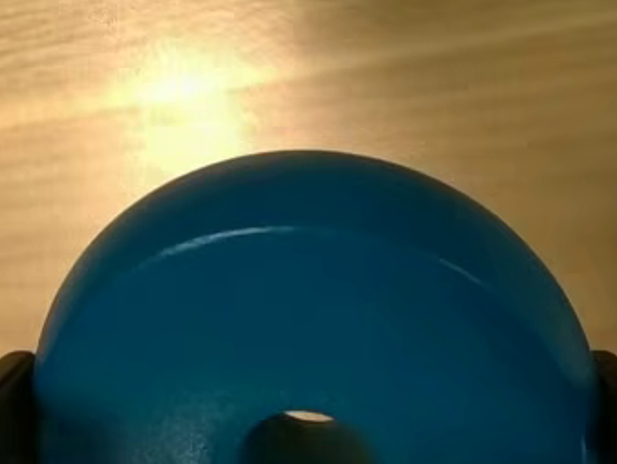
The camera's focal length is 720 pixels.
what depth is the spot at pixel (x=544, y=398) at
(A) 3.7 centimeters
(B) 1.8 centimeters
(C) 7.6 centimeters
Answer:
C
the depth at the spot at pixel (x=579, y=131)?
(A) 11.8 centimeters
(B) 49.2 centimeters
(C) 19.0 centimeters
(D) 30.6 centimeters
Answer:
C
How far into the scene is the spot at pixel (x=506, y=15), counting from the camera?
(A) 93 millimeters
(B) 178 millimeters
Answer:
B
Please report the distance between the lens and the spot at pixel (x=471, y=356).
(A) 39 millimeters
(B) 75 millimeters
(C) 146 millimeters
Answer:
B
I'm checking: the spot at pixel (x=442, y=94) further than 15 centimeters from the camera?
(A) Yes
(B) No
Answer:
A
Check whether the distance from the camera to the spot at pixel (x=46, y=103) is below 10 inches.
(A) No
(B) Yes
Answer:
B
